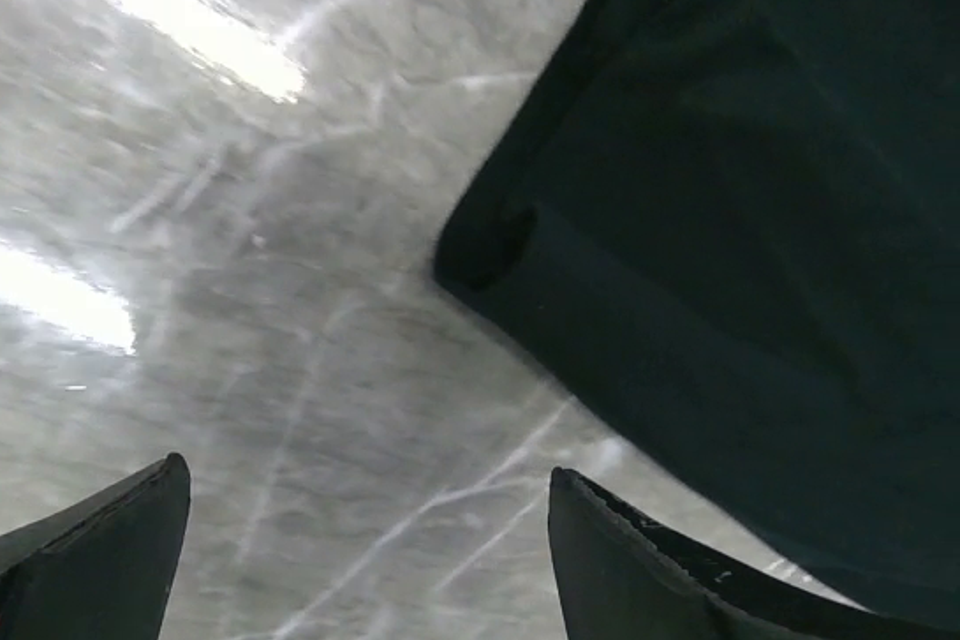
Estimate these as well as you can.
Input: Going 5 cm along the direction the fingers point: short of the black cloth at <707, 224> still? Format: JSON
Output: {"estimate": true}
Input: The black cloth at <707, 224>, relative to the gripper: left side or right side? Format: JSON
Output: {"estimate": "right"}
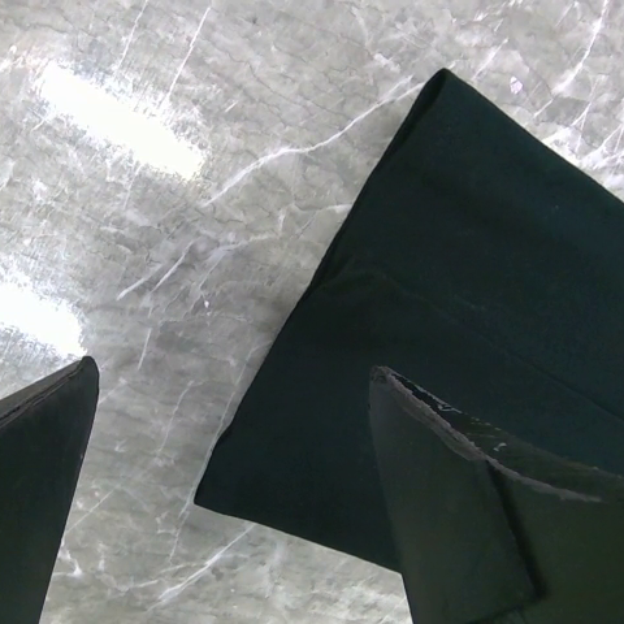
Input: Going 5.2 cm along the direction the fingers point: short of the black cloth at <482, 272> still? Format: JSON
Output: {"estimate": true}
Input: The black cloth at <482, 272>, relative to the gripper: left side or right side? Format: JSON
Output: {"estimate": "right"}
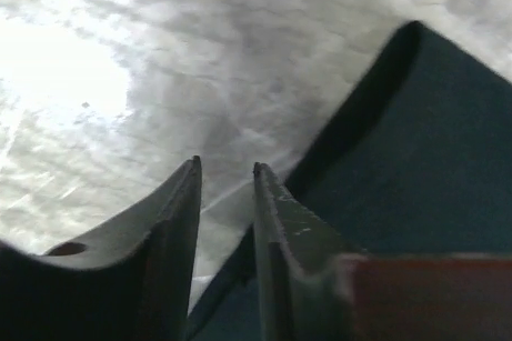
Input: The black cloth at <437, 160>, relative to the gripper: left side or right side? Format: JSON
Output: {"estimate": "right"}
